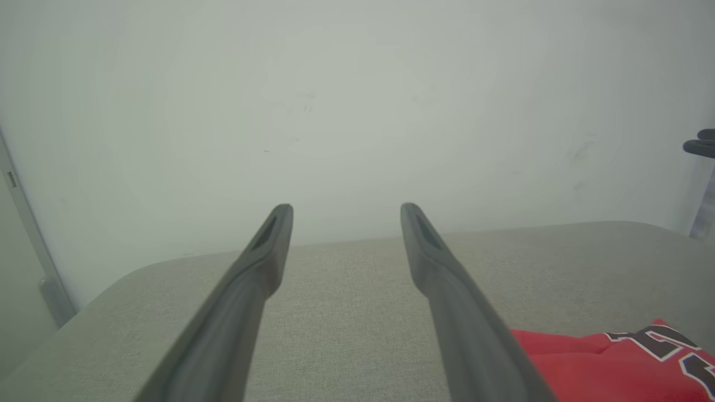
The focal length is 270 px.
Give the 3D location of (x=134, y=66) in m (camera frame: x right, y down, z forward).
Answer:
(-0.479, -0.269, 0.573)

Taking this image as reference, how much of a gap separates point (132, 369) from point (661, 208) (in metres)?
1.367

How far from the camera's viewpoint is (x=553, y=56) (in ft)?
2.157

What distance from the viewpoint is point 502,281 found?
0.388 meters

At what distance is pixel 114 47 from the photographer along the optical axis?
0.557 metres

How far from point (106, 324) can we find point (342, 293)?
0.322m

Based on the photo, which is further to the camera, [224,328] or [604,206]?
[604,206]

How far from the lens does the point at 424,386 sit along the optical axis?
253 millimetres

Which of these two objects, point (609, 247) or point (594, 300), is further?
point (609, 247)

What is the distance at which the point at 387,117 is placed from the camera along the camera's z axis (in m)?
0.659

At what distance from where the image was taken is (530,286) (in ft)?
1.227

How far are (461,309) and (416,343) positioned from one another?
272 millimetres

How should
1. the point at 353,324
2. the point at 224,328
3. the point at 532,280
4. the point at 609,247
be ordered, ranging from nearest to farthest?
the point at 224,328 → the point at 353,324 → the point at 532,280 → the point at 609,247

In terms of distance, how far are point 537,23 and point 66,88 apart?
107.6 cm

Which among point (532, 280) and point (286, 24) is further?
point (286, 24)

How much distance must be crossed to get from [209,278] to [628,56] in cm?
108.2

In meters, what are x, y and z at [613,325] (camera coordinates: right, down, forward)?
(0.293, 0.155, 0.301)

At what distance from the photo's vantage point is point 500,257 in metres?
0.452

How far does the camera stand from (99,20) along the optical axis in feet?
1.767

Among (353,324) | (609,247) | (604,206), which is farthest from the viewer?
(604,206)

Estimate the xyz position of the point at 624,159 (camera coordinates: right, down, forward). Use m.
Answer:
(0.772, -0.093, 0.770)

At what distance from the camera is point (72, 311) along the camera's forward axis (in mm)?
734

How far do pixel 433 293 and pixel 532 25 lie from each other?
0.798m
